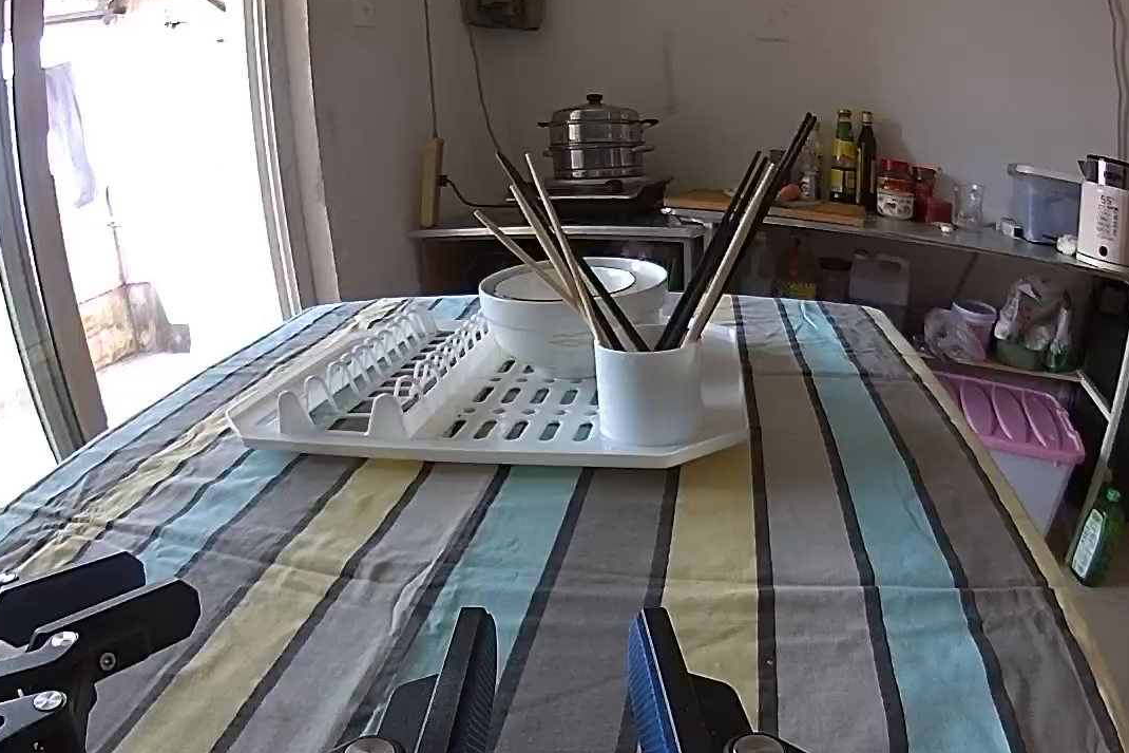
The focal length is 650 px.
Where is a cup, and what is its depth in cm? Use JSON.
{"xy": [646, 393], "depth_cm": 38.2}
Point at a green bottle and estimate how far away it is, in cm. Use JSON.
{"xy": [1097, 541], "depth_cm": 110.7}
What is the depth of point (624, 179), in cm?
144.0
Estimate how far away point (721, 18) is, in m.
1.42
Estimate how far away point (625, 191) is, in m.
1.37
